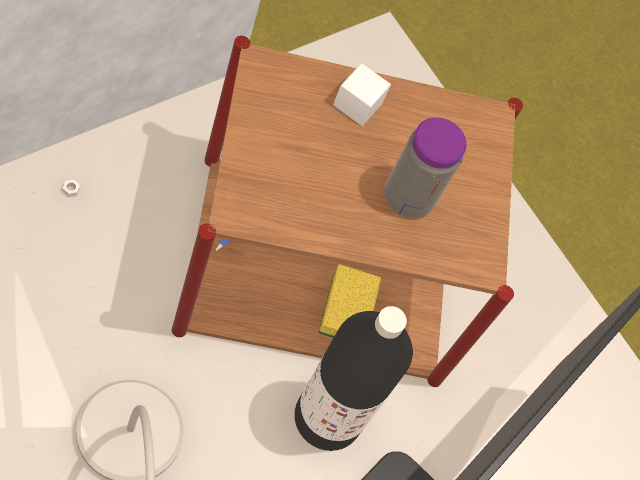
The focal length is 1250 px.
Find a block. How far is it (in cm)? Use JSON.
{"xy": [361, 94], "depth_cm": 141.2}
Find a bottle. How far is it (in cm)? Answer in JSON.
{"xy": [354, 378], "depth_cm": 134.5}
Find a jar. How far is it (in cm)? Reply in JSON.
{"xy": [425, 167], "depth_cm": 130.6}
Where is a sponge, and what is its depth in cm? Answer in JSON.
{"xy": [348, 297], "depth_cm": 160.7}
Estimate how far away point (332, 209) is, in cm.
138.5
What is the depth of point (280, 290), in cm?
162.5
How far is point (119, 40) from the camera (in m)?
2.119
